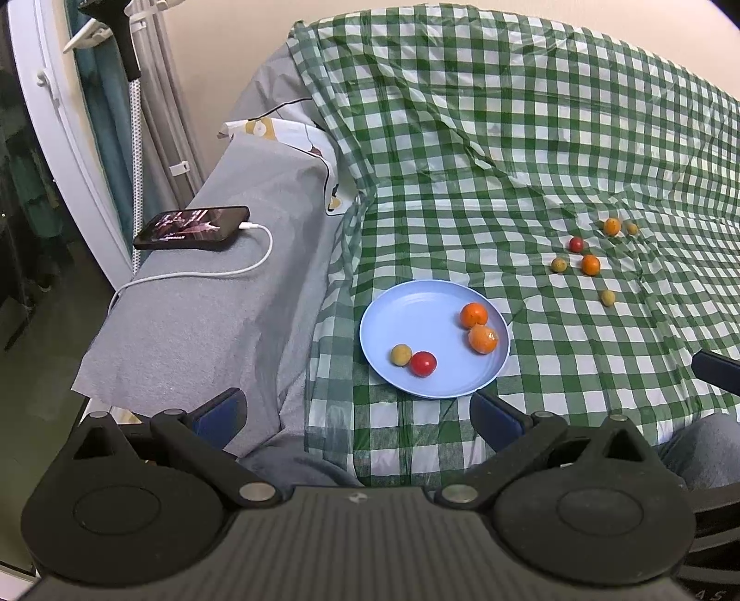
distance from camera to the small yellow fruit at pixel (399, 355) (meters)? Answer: 0.418
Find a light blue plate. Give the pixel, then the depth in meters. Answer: (417, 301), 0.494 m
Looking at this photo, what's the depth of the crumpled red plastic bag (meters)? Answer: Crumpled red plastic bag not visible.
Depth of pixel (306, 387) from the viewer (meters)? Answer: 0.389
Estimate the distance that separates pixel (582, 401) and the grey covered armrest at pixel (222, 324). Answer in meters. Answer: 0.434
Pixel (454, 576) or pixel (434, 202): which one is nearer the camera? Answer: pixel (454, 576)
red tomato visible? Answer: Yes.
